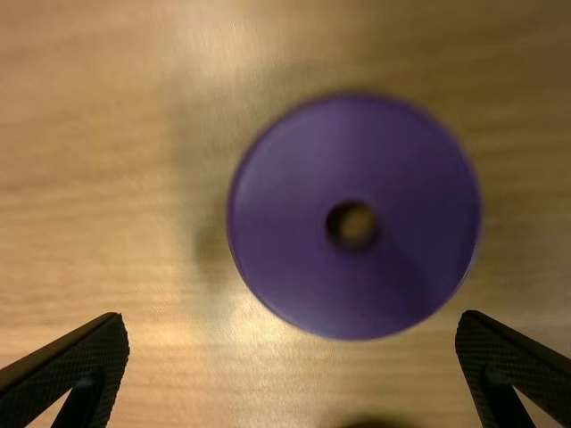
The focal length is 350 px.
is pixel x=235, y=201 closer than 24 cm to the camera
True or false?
true

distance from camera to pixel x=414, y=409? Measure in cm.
13.4 cm

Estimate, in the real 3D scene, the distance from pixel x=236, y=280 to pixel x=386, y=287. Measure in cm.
5.4 cm

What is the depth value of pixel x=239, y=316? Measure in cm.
13.2 cm

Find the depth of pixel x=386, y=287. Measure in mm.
104 mm

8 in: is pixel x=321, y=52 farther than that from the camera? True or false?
false

